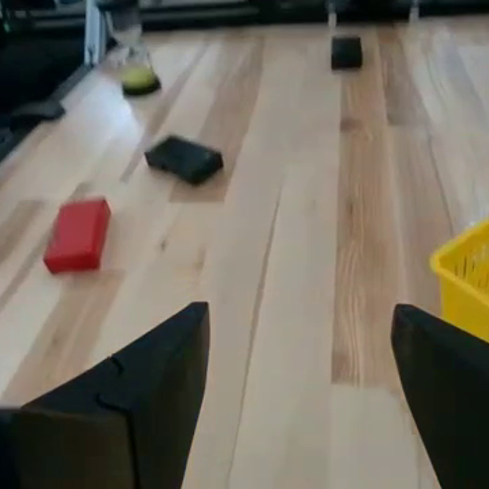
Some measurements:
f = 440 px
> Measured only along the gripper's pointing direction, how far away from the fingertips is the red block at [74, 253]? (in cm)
17.9
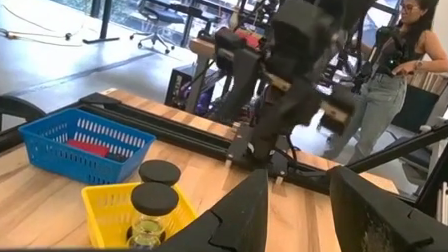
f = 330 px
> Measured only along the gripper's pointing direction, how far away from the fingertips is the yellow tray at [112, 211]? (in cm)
23.0
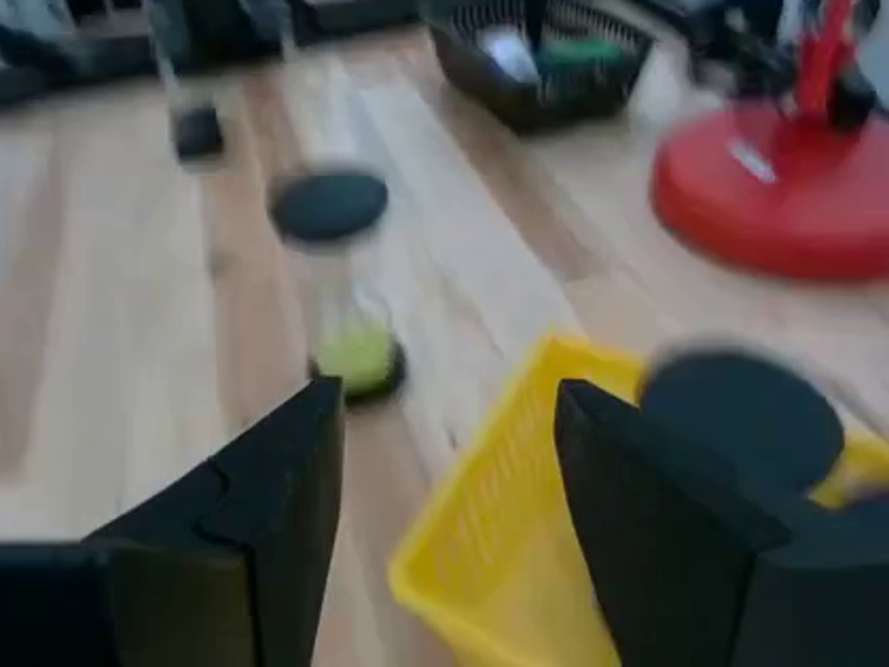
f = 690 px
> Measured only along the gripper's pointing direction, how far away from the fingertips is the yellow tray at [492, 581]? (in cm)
9.1
